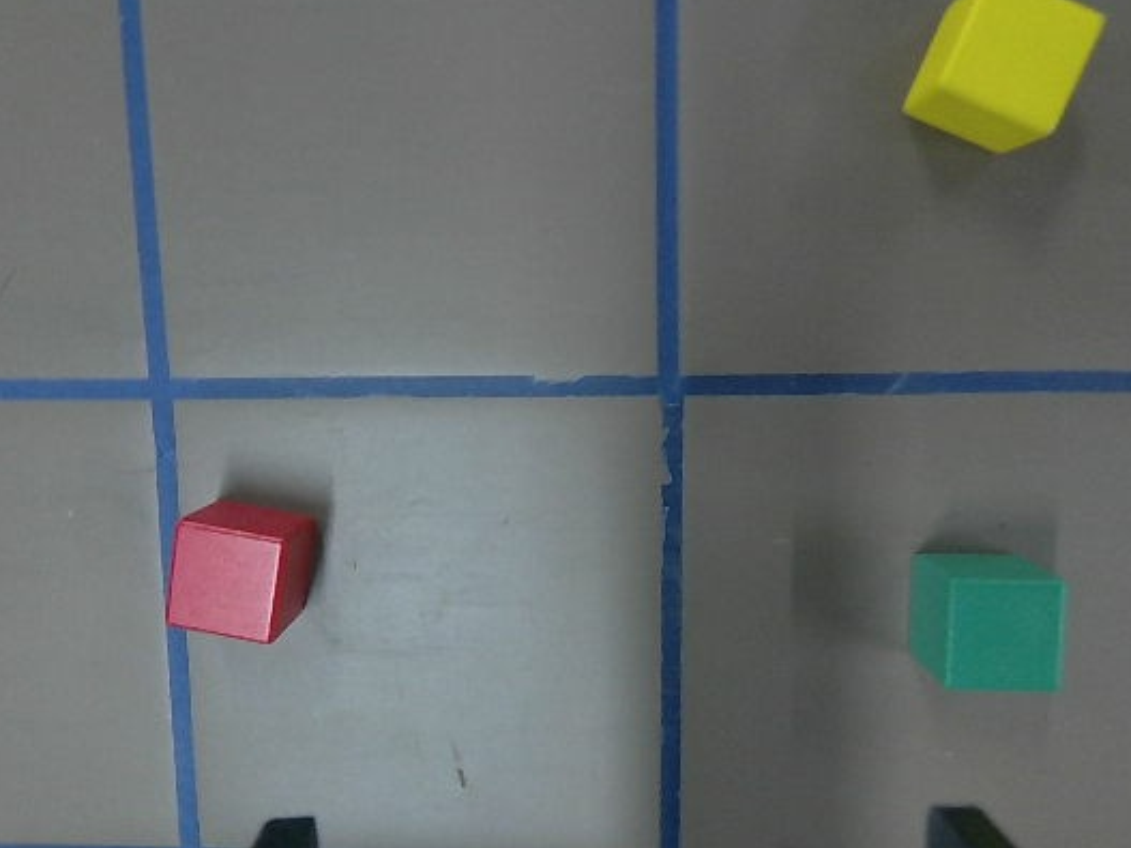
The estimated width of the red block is 6.3 centimeters.
